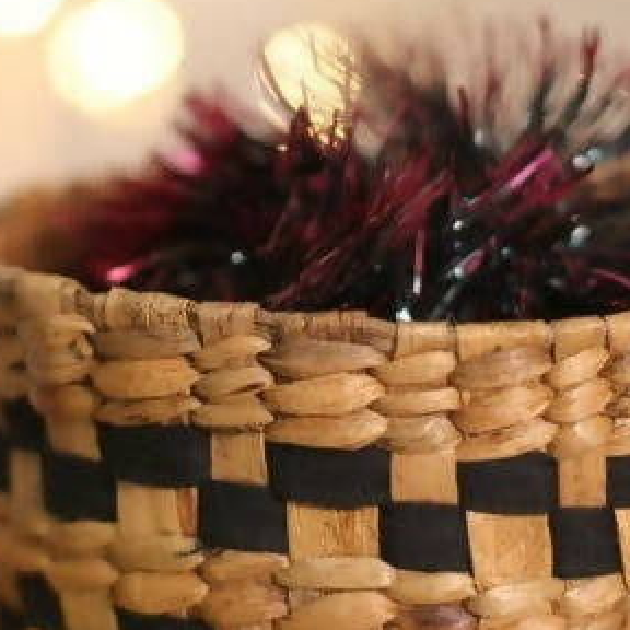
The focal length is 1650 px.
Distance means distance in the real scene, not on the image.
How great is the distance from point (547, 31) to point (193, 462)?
0.73 feet

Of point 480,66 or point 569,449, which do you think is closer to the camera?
point 569,449

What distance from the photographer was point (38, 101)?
1109mm

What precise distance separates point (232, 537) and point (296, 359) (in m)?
0.06

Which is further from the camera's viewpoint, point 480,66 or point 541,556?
point 480,66

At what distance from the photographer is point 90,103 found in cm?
111

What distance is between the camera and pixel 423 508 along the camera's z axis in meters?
0.48

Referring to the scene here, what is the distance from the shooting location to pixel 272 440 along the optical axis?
0.48 m

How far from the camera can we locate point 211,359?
481 millimetres

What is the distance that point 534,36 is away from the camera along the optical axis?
0.96m

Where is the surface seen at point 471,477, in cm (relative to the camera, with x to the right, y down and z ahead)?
(5, 5, 48)

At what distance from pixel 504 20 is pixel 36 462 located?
23.4 inches

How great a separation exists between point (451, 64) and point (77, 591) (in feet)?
1.06

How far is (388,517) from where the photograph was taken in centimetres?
48

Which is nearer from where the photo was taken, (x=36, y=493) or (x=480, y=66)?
(x=36, y=493)

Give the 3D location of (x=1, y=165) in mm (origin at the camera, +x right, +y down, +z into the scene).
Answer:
(-213, -102, 1111)

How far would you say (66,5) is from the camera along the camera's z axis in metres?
1.10

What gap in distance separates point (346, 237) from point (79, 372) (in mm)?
94

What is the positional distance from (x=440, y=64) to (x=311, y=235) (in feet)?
0.42

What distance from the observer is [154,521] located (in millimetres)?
501

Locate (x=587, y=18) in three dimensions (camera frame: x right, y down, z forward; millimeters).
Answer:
(172, -187, 1034)
